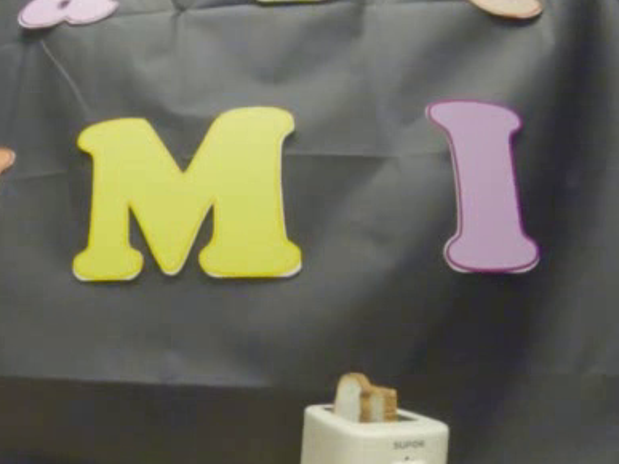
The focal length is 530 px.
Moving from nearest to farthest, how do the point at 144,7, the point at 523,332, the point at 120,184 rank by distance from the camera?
the point at 523,332, the point at 120,184, the point at 144,7

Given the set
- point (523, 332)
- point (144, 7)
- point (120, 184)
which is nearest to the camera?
point (523, 332)

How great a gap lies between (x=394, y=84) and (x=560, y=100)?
0.28 metres

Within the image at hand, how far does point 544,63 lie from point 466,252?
0.43 m

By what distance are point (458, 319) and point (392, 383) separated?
14.1 centimetres

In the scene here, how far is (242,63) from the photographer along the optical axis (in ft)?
2.89

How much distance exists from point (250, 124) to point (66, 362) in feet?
1.70

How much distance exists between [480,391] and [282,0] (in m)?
0.82

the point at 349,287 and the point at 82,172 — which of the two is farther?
the point at 82,172

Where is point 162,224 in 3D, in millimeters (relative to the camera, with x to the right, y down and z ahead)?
(-222, -17, 795)

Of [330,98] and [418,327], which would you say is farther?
[330,98]

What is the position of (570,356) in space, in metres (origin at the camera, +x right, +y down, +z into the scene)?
(0.394, 0.167, 0.699)

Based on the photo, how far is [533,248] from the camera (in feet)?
2.40

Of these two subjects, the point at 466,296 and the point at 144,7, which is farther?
the point at 144,7

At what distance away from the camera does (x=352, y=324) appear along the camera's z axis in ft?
2.43

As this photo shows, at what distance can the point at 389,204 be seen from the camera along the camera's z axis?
77.2 cm

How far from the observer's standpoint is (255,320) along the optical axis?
0.75m

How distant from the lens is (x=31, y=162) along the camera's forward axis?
2.770 ft

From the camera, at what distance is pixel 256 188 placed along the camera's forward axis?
0.80m

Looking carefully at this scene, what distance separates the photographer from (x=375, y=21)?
2.902 ft

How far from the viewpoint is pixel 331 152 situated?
810 mm

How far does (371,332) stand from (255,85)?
1.584ft

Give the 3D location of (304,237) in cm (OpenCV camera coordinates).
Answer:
(-0.6, 0.8, 77.7)
